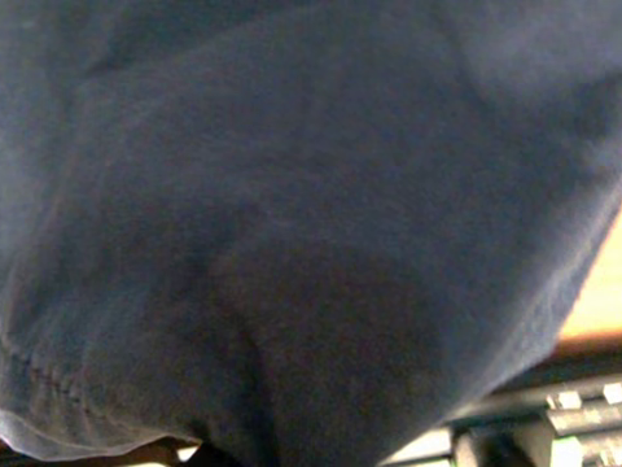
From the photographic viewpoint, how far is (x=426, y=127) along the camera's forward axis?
18.1cm

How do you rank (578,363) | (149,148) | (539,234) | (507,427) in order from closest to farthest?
(507,427), (149,148), (539,234), (578,363)

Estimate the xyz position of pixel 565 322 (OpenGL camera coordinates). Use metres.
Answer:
(0.121, -0.042, -0.210)

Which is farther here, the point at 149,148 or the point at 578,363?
the point at 578,363

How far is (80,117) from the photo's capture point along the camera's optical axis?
0.539ft

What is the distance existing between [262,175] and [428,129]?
73 millimetres

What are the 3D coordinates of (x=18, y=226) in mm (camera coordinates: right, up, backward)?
(-124, 3, -167)

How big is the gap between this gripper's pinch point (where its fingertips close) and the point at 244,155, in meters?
0.101

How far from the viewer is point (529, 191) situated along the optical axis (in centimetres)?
18.8

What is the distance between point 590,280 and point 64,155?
0.788 feet

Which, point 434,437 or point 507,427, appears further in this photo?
point 434,437

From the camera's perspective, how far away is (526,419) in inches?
3.25

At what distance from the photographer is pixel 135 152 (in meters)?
0.164

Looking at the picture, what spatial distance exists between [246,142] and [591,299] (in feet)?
0.576

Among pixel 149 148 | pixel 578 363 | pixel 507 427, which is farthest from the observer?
pixel 578 363

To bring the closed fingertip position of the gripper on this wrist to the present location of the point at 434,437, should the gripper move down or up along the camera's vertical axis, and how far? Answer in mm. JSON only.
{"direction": "down", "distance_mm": 61}

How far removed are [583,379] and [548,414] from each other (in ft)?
0.533

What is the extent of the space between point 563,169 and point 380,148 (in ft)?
0.265

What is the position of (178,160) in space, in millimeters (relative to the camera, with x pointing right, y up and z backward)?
(-54, 29, -165)

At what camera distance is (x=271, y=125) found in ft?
0.563

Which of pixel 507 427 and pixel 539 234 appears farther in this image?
pixel 539 234

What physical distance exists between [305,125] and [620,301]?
0.171 m

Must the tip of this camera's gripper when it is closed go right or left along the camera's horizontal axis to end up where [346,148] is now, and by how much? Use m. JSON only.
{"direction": "right", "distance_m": 0.023}

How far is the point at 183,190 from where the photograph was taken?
0.539 ft

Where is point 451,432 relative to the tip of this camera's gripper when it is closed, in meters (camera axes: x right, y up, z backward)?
(0.073, -0.058, -0.105)

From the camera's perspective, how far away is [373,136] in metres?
0.178

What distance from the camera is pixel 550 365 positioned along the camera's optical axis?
216 mm
